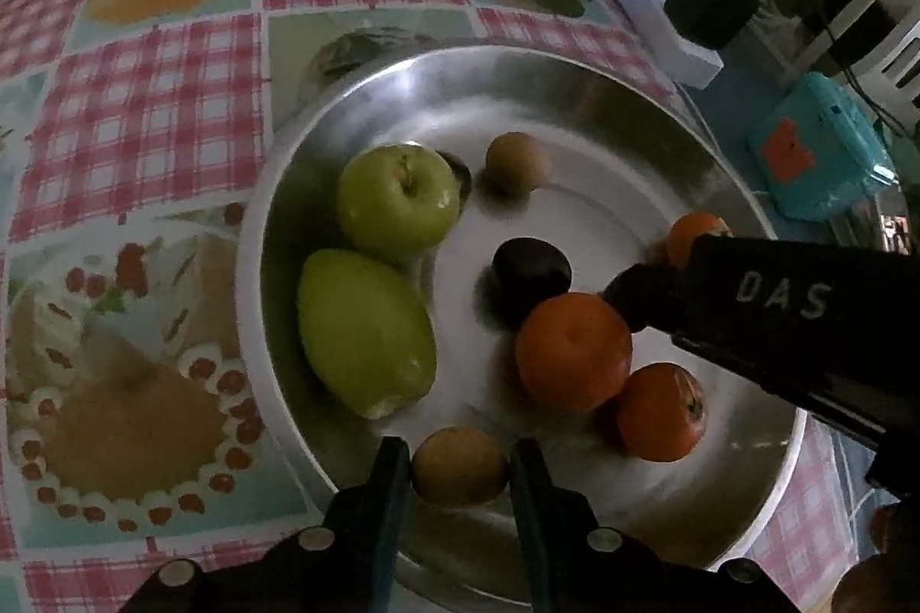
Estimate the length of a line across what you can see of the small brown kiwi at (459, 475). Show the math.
Actual size ≈ 2.1 cm
Edge pixels: (459, 426), (459, 508)
Size in the image = 508 − 426 = 82 px
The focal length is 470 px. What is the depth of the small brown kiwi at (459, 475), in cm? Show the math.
Distance = focal length × actual size ÷ size in the image = 470 × 2.1 ÷ 82 = 12.0 cm
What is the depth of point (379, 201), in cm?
12.6
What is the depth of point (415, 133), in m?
0.18
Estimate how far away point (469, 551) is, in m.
0.13
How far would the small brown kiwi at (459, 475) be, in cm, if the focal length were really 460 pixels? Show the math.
Distance = focal length × actual size ÷ size in the image = 460 × 2.1 ÷ 82 = 11.8 cm
